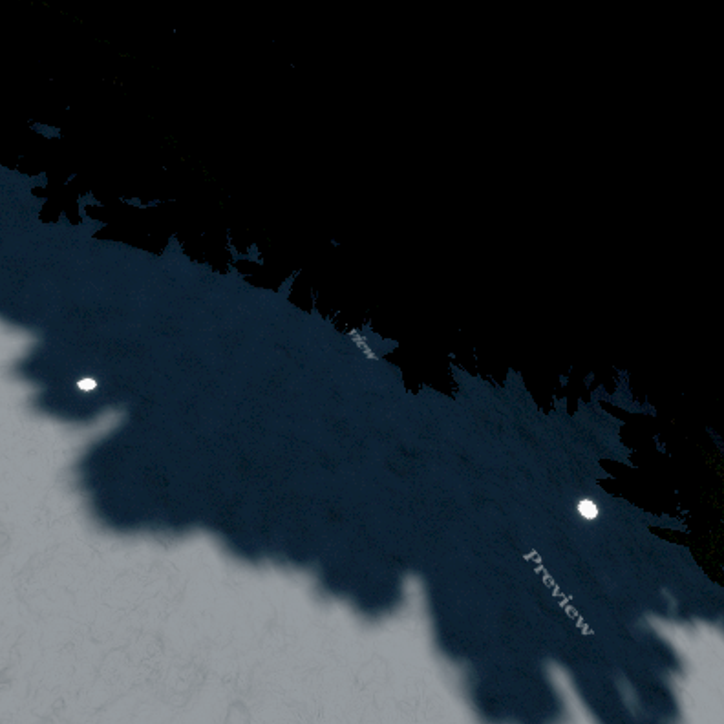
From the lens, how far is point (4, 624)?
98.7 inches

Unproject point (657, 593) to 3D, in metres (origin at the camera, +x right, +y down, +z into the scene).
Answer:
(2.16, 1.70, 4.02)

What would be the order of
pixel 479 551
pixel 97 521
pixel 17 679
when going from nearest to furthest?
pixel 17 679
pixel 97 521
pixel 479 551

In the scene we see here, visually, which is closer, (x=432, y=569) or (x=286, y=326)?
(x=432, y=569)

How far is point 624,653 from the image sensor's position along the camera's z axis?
11.6 ft

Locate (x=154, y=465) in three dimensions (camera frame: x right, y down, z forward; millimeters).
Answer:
(-1160, 602, 3351)

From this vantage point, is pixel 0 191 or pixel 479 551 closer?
pixel 479 551

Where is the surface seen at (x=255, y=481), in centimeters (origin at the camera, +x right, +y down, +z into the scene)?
(-63, 74, 351)

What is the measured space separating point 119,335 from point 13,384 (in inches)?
28.9

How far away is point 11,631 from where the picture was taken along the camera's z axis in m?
2.50

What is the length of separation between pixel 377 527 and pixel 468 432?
135cm

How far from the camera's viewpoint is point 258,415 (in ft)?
12.8

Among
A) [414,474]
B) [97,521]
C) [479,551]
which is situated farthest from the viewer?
[414,474]

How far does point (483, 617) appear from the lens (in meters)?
3.36

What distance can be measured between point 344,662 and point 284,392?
1878mm

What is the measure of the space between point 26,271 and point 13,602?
2.36m

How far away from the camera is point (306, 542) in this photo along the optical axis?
131 inches

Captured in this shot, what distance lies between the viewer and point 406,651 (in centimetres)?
304

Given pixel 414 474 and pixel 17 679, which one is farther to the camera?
pixel 414 474

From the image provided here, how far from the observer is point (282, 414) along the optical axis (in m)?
4.00

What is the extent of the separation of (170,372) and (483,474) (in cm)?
232

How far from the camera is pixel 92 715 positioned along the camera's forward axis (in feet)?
7.75

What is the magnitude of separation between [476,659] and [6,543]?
8.08 ft
